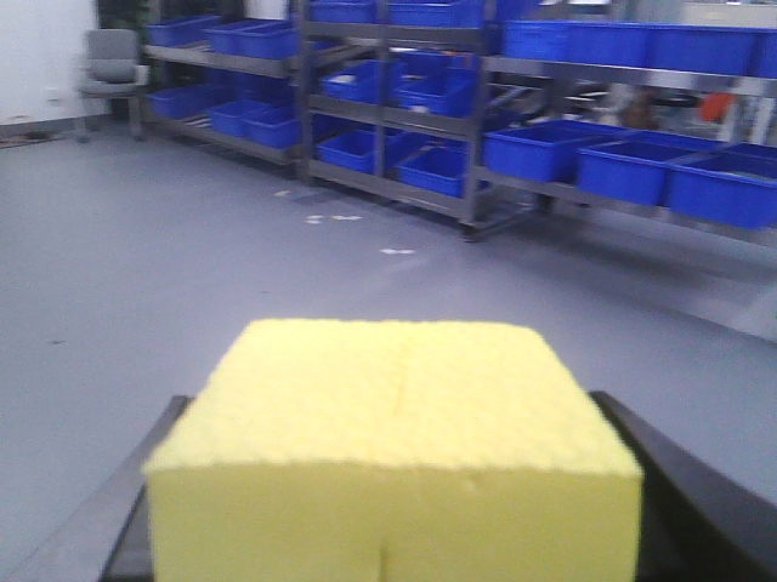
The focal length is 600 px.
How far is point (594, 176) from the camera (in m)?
2.356
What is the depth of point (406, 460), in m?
0.074
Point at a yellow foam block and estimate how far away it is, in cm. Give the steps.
Location: (396, 448)
Endpoints: (154, 450), (630, 450)
Apparent span = 630 - 154 = 476 px
Physical span ~ 6.3 cm
Depth = focal length * physical span / apparent span = 600 * 6.3 / 476 = 7.9 cm
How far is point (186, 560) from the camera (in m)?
0.076
